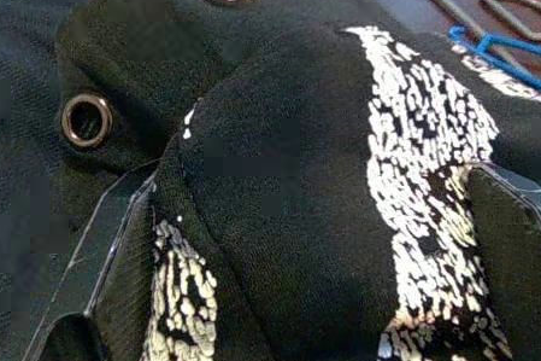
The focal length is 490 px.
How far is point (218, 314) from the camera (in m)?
0.091
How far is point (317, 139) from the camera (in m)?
0.099
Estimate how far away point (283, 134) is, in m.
0.094
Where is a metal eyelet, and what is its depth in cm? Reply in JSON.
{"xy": [86, 115], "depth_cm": 11.8}
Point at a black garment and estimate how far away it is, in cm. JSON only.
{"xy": [309, 124], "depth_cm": 9.9}
